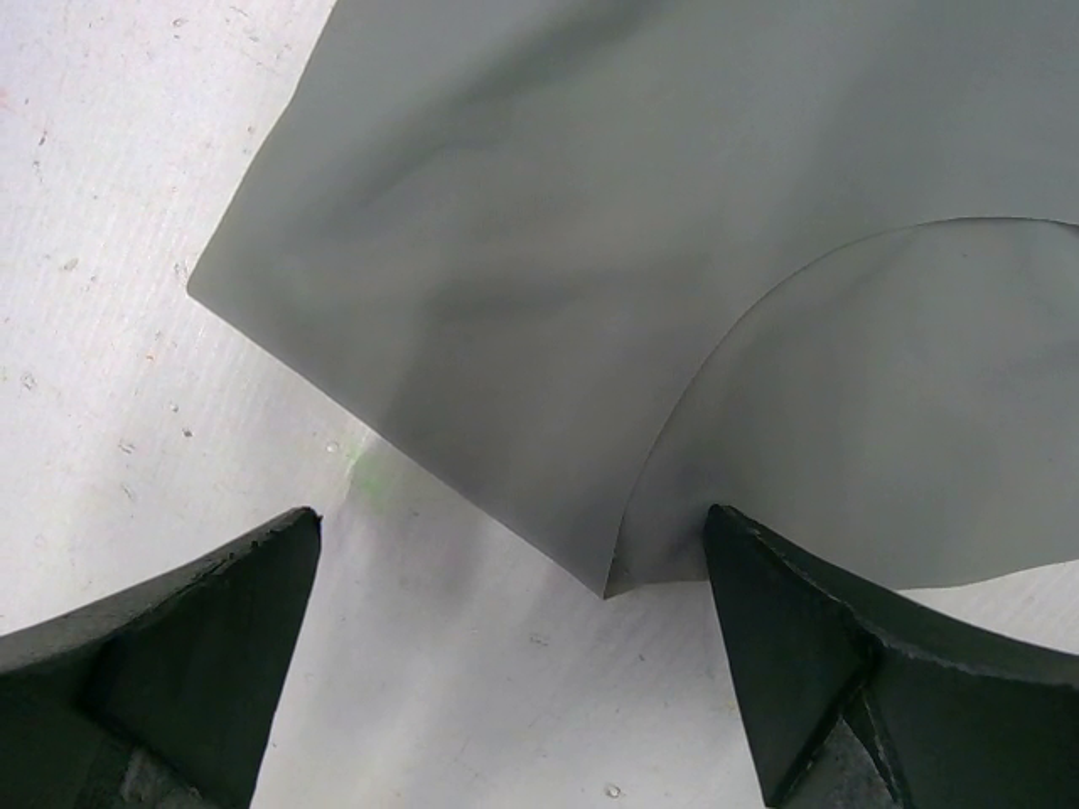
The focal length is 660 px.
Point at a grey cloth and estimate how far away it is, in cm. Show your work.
Pixel: (503, 223)
Opposite edges: (194, 295), (1027, 295)
Span in pixels = 1027 − 194 = 833 px
Physical span ≈ 18.5 cm
Distance = focal length × physical span ÷ span in pixels = 660 × 18.5 ÷ 833 = 14.7 cm
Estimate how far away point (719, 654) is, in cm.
15.9
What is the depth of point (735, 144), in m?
0.133
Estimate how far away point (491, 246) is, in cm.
14.5
